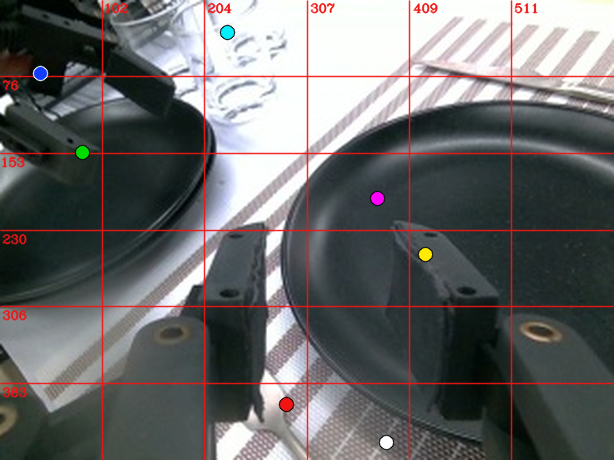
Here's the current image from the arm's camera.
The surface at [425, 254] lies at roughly 92 mm from the camera.
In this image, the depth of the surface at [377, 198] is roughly 276 mm.
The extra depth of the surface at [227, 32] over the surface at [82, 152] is 144 mm.
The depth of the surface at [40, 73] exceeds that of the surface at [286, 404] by 44 mm.
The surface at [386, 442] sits 189 mm from the camera.
